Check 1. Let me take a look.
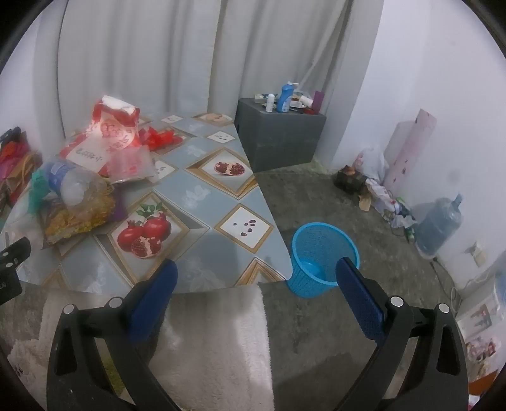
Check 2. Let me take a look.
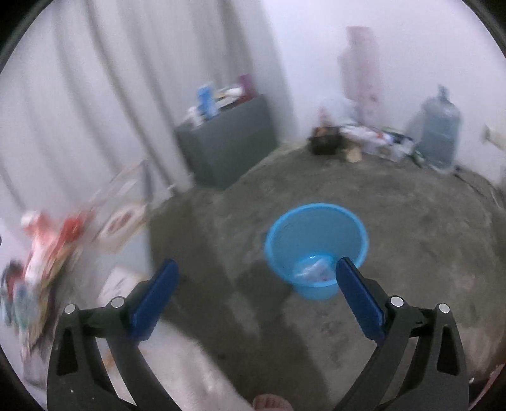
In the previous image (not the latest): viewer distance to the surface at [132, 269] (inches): 7.6
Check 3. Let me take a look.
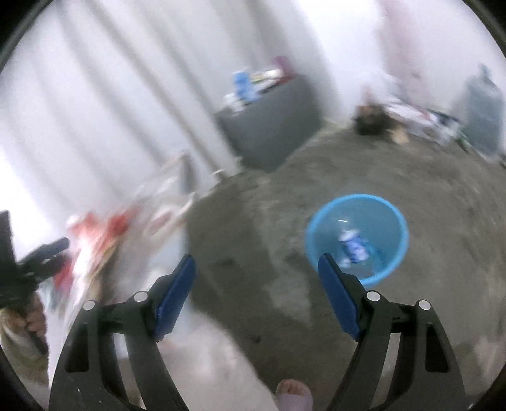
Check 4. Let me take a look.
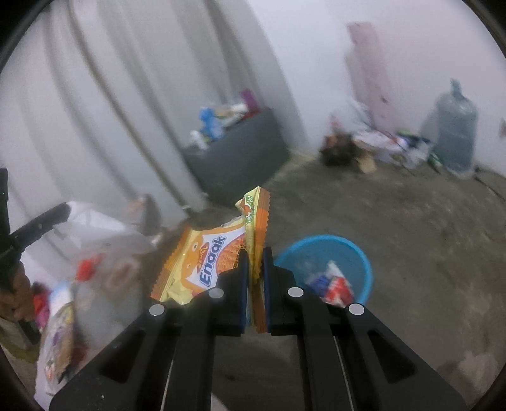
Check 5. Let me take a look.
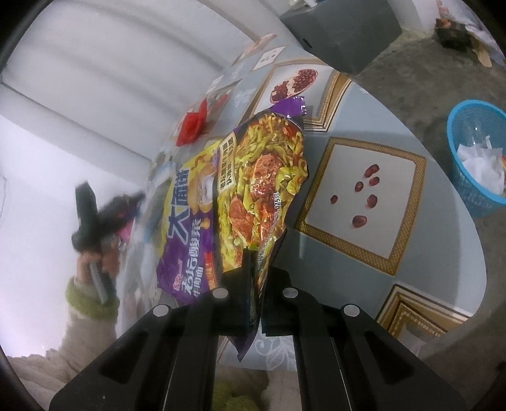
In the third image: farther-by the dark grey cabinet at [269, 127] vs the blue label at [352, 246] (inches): 20.0
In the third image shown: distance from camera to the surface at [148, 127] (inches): 38.9
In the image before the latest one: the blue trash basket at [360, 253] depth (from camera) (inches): 15.6
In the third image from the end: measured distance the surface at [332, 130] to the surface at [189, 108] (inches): 35.6
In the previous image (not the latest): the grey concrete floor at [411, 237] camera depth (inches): 21.7
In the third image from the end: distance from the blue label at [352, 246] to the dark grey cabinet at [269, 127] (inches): 30.4
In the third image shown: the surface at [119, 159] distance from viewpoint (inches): 41.1
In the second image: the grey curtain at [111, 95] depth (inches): 28.9
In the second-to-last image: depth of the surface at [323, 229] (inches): 30.5
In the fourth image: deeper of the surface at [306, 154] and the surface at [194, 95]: surface at [306, 154]
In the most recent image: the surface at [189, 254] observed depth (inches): 5.2
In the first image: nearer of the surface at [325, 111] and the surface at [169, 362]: surface at [169, 362]
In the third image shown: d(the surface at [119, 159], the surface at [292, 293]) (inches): 51.3
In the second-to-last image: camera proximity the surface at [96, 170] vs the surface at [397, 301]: surface at [397, 301]
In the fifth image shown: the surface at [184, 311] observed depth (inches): 2.8
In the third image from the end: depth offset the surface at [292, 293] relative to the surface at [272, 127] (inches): -15.7
